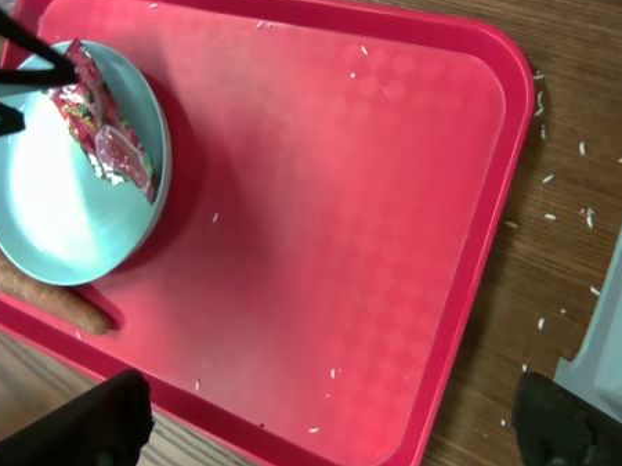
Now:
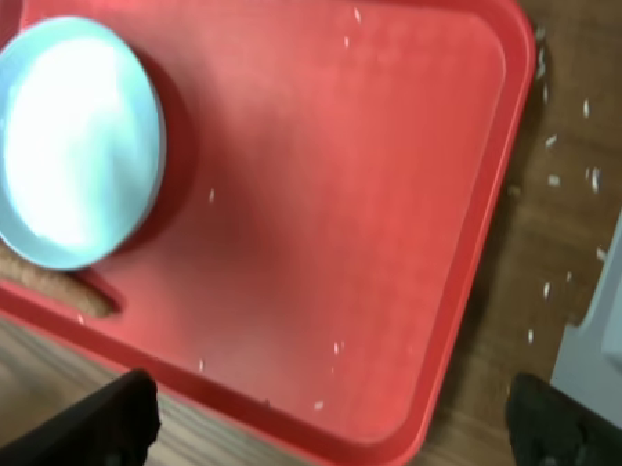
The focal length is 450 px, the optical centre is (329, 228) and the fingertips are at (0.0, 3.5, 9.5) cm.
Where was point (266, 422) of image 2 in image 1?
[259, 446]
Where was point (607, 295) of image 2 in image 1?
[600, 331]
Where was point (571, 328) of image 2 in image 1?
[564, 362]
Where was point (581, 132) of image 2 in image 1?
[577, 171]
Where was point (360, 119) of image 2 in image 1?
[363, 150]
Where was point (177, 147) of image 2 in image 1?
[182, 169]
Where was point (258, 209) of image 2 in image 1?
[259, 233]
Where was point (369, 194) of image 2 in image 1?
[370, 221]
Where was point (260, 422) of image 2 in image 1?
[254, 446]
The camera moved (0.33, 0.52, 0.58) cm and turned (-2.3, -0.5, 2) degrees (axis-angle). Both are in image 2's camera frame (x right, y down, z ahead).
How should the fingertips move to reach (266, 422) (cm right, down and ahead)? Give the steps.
In image 1: (259, 446)
Lens distortion: small
Without the rotation = (259, 446) rotated by (2.3, 0.5, -2) degrees = (271, 426)
Shift in x = 271 - 266 = 5 px, too small to triangulate
Estimated depth: about 30.0 cm
Right of the camera = (x - centre x) * depth / focal length = (266 - 329) * 30.0 / 450 = -4.2 cm
Down from the camera = (y - centre y) * depth / focal length = (422 - 228) * 30.0 / 450 = 12.9 cm
From the fingertips = (right, down, depth) - fingertips = (-4.2, 12.9, 30.0) - (0.0, 3.5, 9.5) = (-4.2, 9.4, 20.5) cm
If I closed now, would that point be between the fingertips? no
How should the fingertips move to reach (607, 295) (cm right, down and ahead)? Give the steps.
In image 1: (600, 331)
Lens distortion: small
Without the rotation = (600, 331) rotated by (2.3, 0.5, -2) degrees = (606, 303)
Shift in y = 303 - 295 = 8 px, too small to triangulate
Estimated depth: about 20.3 cm
Right of the camera: about 12.7 cm
Down from the camera: about 3.0 cm
From the fingertips = (right, down, depth) - fingertips = (12.7, 3.0, 20.3) - (0.0, 3.5, 9.5) = (12.7, -0.5, 10.8) cm
If I closed now, would that point be between the fingertips? no
